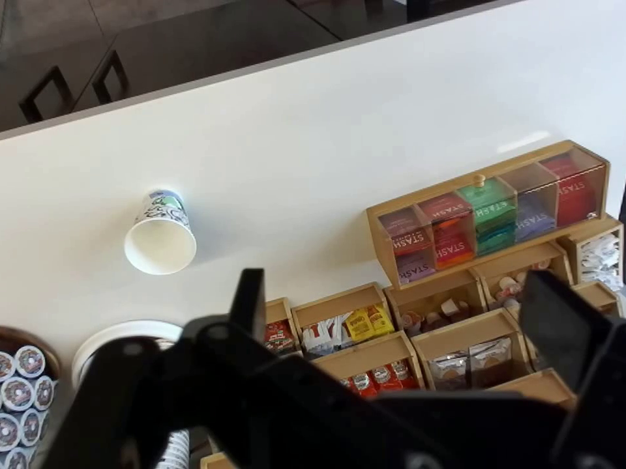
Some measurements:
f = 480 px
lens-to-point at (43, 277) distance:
72 centimetres
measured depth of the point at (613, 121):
80 centimetres
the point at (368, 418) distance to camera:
8 centimetres
